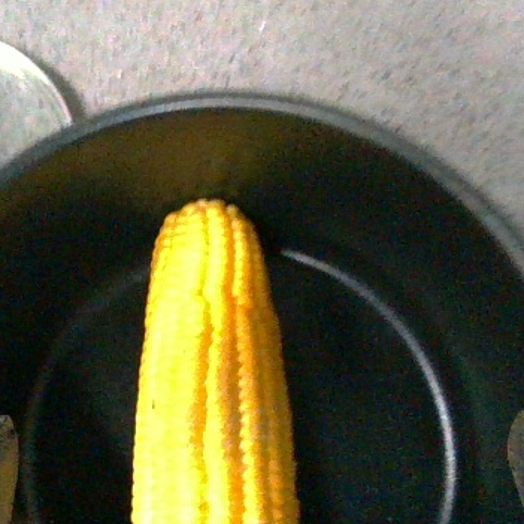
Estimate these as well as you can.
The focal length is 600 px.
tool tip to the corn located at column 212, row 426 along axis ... 4.6 cm.
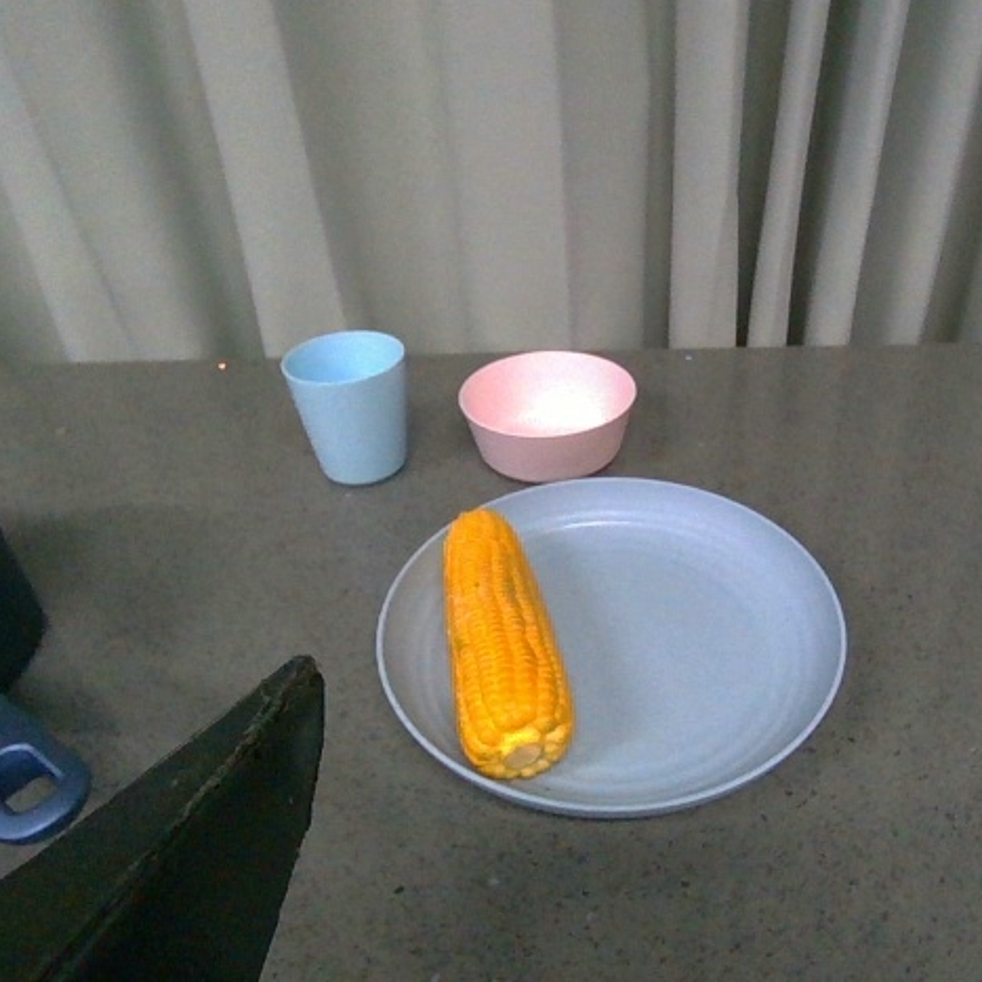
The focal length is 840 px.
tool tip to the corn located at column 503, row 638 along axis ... 20.3 cm.
